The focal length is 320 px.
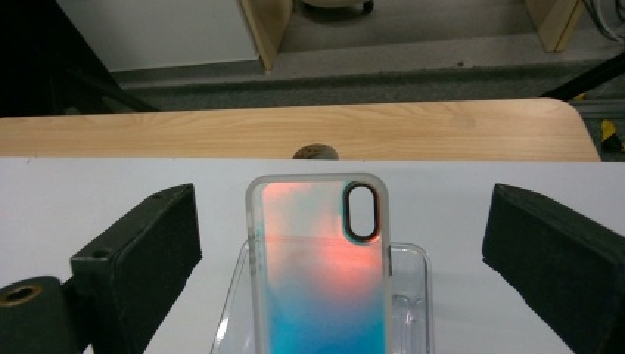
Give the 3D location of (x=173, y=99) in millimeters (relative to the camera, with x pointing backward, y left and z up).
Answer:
(-1526, 663, 368)

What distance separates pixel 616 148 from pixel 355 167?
3.769ft

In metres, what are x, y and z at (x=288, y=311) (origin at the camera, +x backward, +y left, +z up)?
(-0.168, 0.012, -0.071)

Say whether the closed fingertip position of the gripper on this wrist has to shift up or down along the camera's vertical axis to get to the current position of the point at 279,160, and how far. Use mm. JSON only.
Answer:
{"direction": "up", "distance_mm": 22}

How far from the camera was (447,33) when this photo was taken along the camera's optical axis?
142.9 centimetres

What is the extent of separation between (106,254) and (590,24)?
1800mm

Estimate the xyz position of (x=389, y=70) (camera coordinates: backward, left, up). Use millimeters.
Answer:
(-1358, -331, 452)

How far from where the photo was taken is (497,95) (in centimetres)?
116.5

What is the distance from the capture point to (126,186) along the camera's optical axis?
329 mm

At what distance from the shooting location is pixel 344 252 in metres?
0.16

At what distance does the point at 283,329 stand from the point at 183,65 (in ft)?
5.23

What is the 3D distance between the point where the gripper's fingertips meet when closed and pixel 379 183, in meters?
0.05

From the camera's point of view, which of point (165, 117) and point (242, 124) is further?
point (165, 117)

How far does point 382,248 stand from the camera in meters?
0.16

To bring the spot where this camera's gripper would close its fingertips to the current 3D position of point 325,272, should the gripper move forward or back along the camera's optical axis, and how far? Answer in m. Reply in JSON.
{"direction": "forward", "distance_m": 0.051}

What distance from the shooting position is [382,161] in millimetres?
285

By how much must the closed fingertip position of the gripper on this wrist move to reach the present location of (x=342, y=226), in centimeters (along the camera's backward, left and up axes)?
(-4.9, -0.7, -1.9)

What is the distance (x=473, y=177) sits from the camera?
10.13 inches

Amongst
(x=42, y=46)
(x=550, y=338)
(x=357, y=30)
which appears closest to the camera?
(x=550, y=338)

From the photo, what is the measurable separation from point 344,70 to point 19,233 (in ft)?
4.24

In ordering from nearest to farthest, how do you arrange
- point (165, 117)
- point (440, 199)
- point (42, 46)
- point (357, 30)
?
point (440, 199), point (165, 117), point (42, 46), point (357, 30)

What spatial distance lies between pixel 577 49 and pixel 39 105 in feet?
6.91

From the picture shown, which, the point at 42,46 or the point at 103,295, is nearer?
the point at 103,295

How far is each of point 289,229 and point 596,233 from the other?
0.12 metres

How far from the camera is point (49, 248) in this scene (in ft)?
0.99

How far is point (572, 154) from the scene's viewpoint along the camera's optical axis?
0.909 feet

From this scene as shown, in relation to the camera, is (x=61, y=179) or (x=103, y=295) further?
(x=61, y=179)
